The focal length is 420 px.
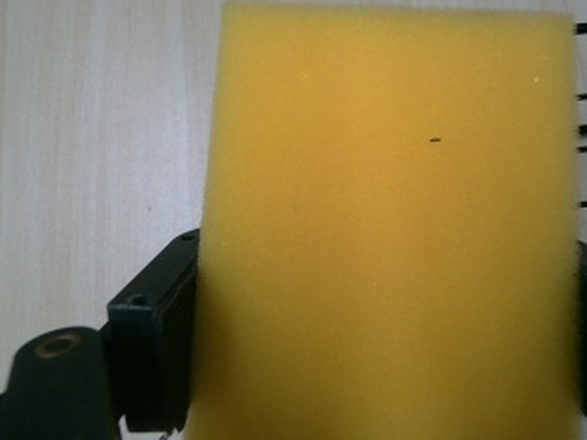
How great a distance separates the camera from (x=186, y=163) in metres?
0.183

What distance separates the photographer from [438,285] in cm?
7.5

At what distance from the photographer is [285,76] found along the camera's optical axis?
0.076m

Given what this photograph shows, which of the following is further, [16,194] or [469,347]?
[16,194]

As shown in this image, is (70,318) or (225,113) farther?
(70,318)

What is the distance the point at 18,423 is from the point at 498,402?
7.2 centimetres

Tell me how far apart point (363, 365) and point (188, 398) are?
3.1 centimetres

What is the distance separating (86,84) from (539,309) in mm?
201

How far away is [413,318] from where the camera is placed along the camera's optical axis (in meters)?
0.074

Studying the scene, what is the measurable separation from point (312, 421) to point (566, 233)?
5.8 cm

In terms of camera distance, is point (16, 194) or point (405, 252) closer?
point (405, 252)

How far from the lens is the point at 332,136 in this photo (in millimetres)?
76

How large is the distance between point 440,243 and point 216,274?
4.1 cm

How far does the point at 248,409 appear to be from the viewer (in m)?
0.075

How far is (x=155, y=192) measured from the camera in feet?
0.600

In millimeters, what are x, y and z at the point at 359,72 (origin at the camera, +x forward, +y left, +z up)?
(76, -12, 27)

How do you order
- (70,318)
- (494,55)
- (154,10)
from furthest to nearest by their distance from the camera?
(154,10) → (70,318) → (494,55)

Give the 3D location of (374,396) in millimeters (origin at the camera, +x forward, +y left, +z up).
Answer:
(74, -15, -31)

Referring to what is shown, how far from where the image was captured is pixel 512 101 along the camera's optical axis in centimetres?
7.2

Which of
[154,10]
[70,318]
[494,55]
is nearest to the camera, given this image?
[494,55]

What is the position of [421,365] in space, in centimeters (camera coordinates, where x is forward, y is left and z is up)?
(7.4, -2.3, -2.6)

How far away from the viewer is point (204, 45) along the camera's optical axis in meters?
0.193

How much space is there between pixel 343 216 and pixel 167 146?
0.130 meters
